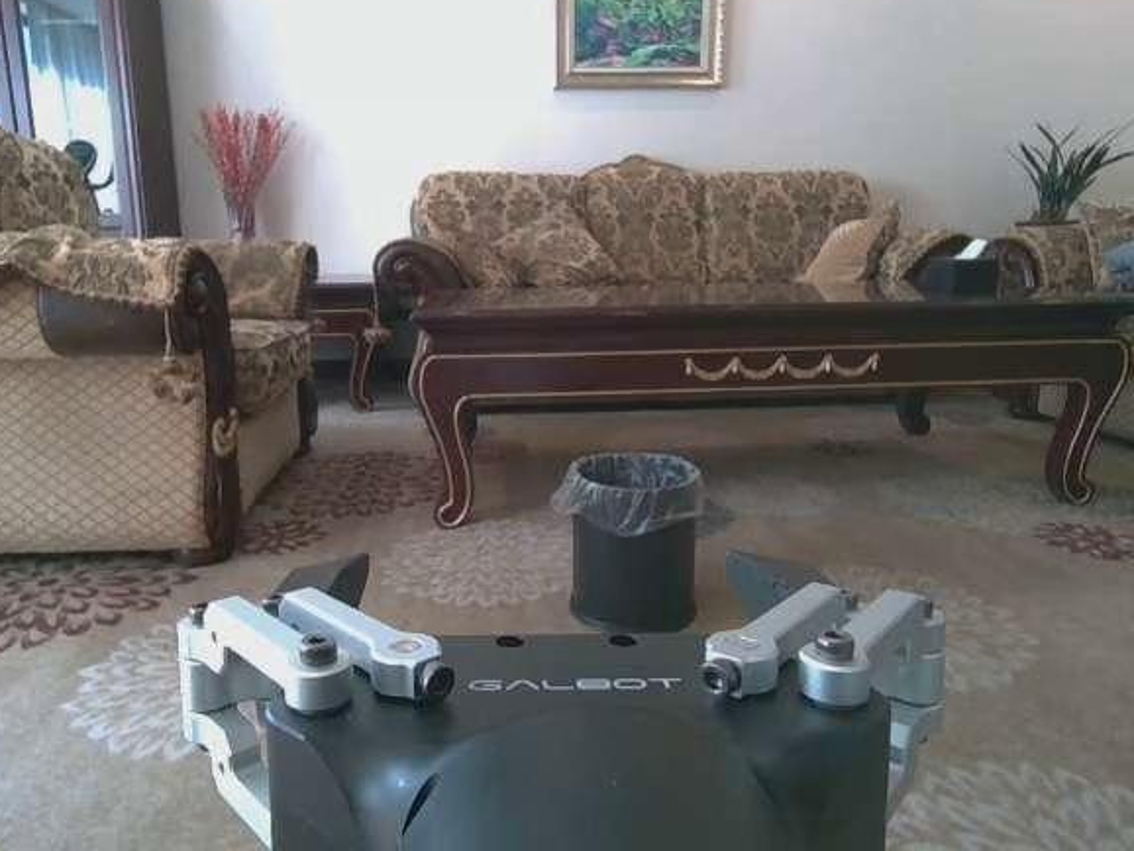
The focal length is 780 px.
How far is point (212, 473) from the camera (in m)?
1.557
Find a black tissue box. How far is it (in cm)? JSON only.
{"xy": [958, 267], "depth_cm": 192.3}
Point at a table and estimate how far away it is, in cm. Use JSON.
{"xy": [772, 367], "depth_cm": 177.0}
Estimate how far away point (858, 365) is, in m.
1.779
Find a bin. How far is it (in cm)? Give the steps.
Location: (634, 542)
Opposite edges: (571, 543), (695, 543)
Apparent size = 695 - 571 = 124 px
True size ≈ 20.8 cm
Distance = focal length * true size / apparent size = 780 * 20.8 / 124 = 130.8 cm
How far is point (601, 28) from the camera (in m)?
3.548
